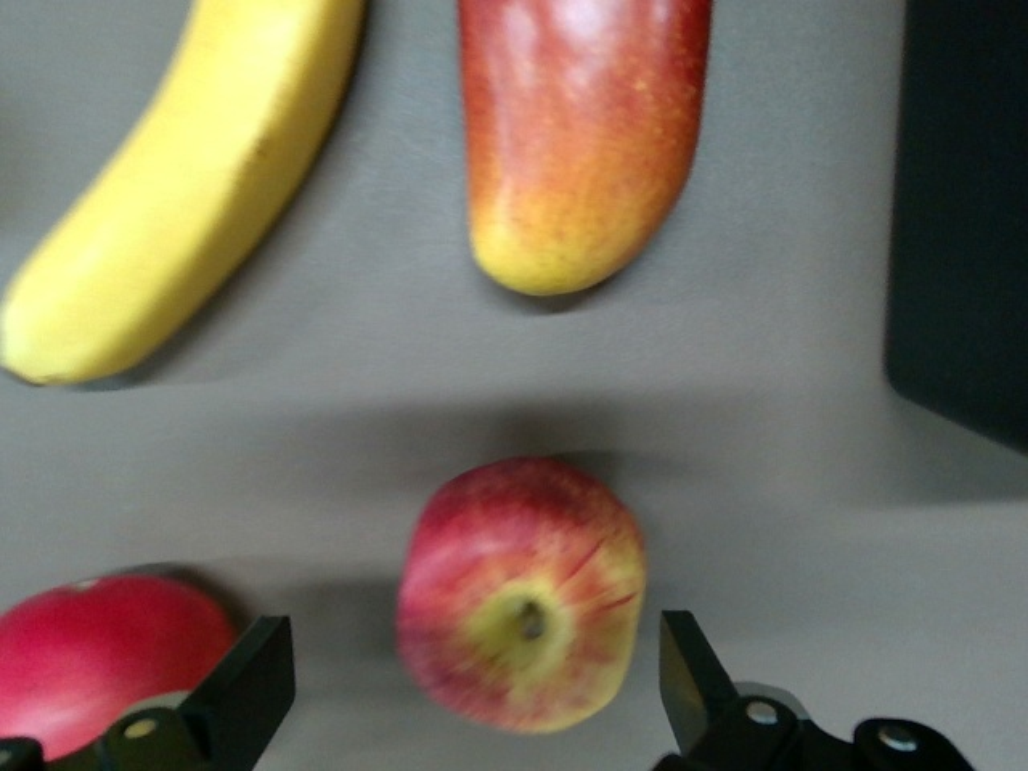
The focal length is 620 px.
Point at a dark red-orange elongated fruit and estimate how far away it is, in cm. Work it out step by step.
Pixel: (583, 137)
Edge pixels: (466, 148), (694, 148)
Size in pixels = 694 - 466 = 228 px
True size ≈ 5.7 cm
Depth = focal length · true size / size in pixels = 620 · 5.7 / 228 = 15.5 cm
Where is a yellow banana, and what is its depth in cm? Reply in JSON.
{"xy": [175, 175], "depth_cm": 15.7}
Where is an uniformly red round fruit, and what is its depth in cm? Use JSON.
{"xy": [98, 659], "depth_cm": 16.5}
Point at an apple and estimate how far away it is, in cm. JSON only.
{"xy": [522, 595], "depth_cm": 15.3}
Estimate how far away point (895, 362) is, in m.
0.195
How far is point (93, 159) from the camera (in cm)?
19.3
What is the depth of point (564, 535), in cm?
15.4
